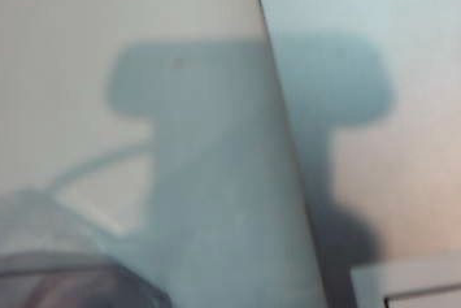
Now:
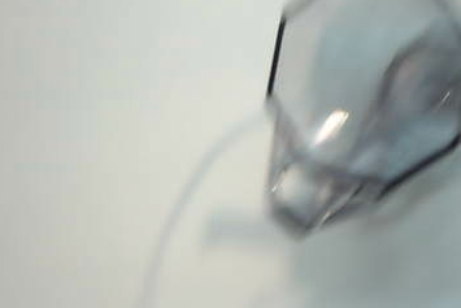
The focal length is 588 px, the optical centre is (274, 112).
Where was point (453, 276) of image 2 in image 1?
out of view
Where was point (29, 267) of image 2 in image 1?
out of view
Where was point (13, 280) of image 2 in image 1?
out of view
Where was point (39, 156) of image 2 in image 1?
out of view
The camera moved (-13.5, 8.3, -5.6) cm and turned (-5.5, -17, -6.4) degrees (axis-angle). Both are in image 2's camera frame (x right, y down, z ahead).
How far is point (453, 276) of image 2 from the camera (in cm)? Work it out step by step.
Same point in image 1: out of view, so can't triangulate
Estimated depth: about 28.7 cm
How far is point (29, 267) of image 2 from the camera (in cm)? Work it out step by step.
Same point in image 1: out of view, so can't triangulate
Estimated depth: about 44.1 cm
